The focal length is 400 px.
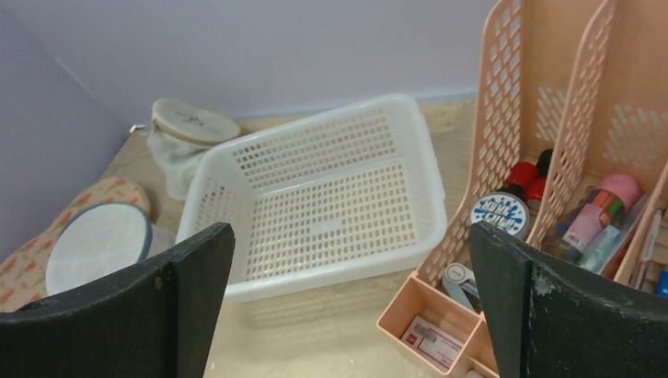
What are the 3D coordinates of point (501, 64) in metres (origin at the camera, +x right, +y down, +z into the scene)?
(0.162, -0.120, 0.374)

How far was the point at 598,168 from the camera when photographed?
459mm

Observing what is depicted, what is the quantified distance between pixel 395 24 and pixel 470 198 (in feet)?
1.052

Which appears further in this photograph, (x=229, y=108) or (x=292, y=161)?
(x=229, y=108)

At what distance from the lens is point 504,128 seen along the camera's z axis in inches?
17.30

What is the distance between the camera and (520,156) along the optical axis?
519mm

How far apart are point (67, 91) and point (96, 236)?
1.584 feet

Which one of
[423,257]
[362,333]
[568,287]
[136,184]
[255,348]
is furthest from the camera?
[136,184]

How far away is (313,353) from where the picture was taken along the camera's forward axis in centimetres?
49.1

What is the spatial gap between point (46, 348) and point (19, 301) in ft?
2.596

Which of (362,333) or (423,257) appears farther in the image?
(362,333)

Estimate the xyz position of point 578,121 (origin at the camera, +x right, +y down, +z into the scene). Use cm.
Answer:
(22.6, -6.2, 35.3)

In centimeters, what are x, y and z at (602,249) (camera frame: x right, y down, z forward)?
(27.2, 6.2, 38.7)

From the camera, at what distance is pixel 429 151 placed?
0.480 meters

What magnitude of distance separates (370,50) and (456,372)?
0.506 metres

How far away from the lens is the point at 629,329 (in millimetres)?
61

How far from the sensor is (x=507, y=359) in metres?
0.111

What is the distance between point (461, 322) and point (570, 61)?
287mm

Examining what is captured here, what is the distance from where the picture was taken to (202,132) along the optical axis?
0.688 metres

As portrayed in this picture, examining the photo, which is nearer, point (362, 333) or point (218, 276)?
point (218, 276)

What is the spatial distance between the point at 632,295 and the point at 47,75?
1048 millimetres

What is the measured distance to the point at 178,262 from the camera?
0.105 m

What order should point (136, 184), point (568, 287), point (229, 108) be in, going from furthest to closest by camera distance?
point (229, 108) → point (136, 184) → point (568, 287)
